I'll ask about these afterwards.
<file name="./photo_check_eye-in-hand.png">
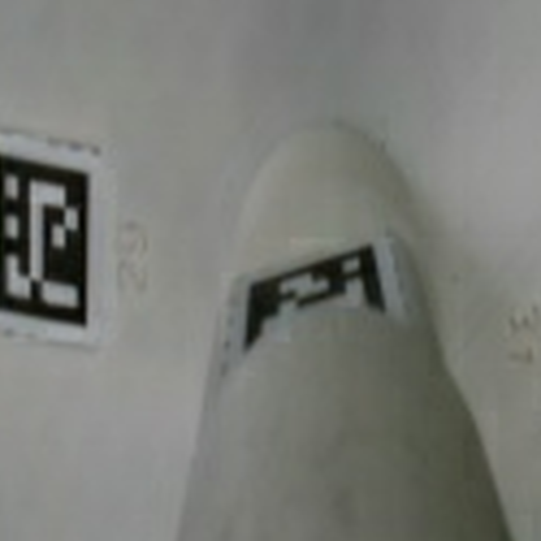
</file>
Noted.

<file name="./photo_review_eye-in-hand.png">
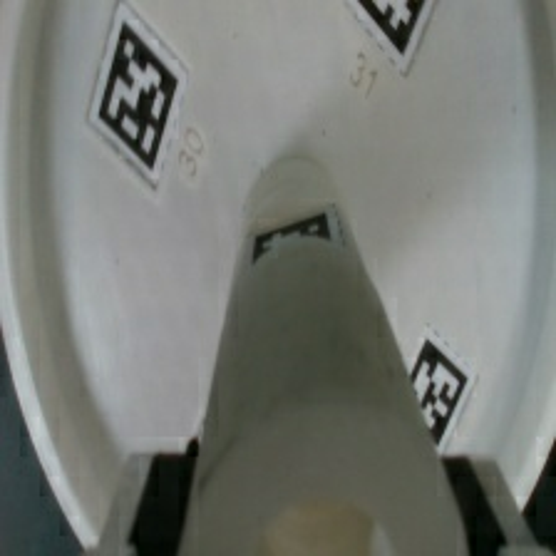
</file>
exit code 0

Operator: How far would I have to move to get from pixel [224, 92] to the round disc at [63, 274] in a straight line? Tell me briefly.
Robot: ~6.9 centimeters
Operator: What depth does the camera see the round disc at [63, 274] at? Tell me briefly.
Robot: Depth: 14.1 centimeters.
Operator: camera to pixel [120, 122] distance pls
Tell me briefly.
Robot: Close to 13.3 centimeters.
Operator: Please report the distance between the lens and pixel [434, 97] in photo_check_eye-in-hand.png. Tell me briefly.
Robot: I'd estimate 13.8 centimeters.
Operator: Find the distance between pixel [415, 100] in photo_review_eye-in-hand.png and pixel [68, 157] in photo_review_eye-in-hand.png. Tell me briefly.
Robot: Estimated: 11.9 centimeters.
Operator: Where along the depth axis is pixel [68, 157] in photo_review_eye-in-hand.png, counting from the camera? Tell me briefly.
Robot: Close to 13.5 centimeters.
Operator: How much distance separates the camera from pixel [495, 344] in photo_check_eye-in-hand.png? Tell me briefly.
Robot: Pixel [495, 344] in photo_check_eye-in-hand.png sits about 14.6 centimeters away.
